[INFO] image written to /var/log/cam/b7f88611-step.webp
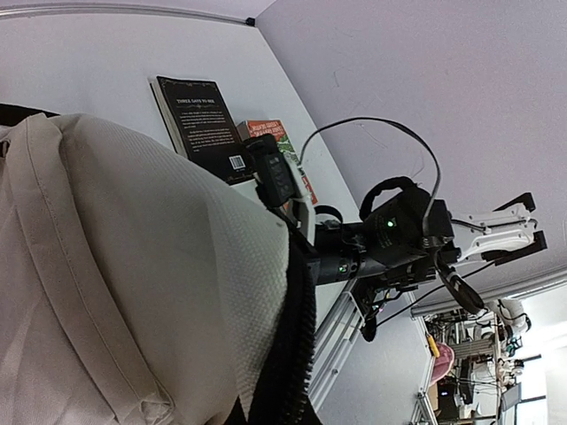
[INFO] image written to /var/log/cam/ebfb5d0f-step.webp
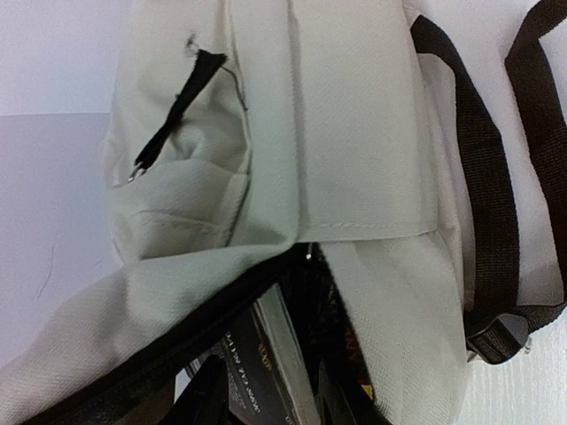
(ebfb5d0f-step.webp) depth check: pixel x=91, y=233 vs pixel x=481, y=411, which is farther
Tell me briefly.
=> Pixel x=91, y=233 is farther.
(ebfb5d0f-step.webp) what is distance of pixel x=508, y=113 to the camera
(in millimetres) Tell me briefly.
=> Estimated at 126 mm.
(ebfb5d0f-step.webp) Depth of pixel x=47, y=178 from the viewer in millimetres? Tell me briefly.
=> It's 542 mm away.
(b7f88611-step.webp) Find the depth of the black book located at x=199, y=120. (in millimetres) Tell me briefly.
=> Approximately 482 mm.
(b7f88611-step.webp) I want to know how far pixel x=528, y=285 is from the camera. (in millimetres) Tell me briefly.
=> Roughly 637 mm from the viewpoint.
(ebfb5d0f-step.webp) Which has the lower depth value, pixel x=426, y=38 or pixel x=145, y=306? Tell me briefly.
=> Looks like pixel x=145, y=306.
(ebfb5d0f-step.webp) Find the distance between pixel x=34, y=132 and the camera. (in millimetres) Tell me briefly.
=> Estimated at 538 mm.
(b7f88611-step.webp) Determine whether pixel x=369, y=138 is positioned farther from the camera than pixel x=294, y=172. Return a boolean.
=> true
